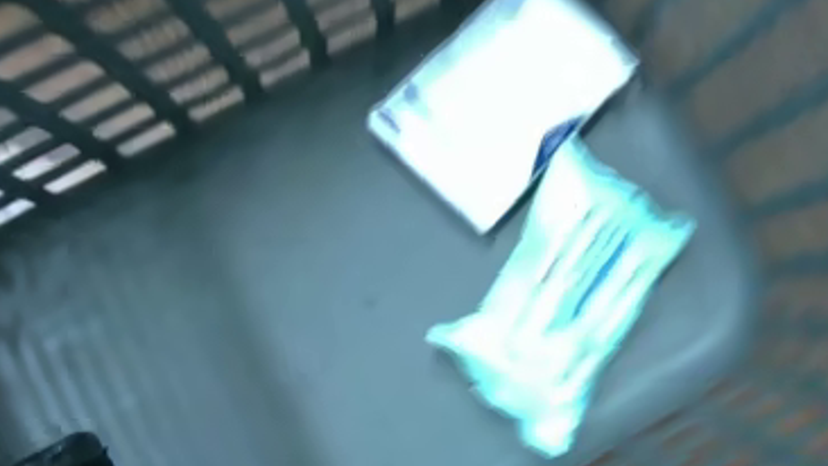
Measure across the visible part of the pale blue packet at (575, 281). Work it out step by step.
Physical size ≈ 12.2 cm
Opposite edges: (488, 405), (639, 191)
Apparent size = √((639 - 488)² + (405 - 191)²) = 262 px
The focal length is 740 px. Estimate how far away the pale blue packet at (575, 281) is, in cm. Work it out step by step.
Depth = focal length · physical size / apparent size = 740 · 12.2 / 262 = 34.5 cm
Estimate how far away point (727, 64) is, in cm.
31.1
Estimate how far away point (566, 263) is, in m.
0.339
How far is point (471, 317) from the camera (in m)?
0.336
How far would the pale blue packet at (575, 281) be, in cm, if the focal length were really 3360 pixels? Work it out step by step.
Depth = focal length · physical size / apparent size = 3360 · 12.2 / 262 = 156.5 cm
